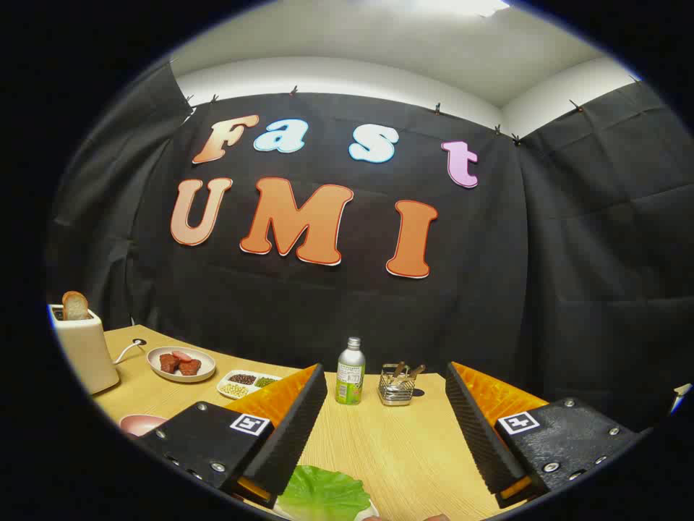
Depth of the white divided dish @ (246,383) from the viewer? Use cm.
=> ~45.1 cm.
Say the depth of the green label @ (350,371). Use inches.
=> ~17.2 in.
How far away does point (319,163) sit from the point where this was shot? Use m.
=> ~0.854 m.
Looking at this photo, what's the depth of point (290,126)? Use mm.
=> ~885 mm.
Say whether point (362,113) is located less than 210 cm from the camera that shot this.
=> Yes.
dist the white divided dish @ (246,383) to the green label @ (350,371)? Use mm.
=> ~257 mm.
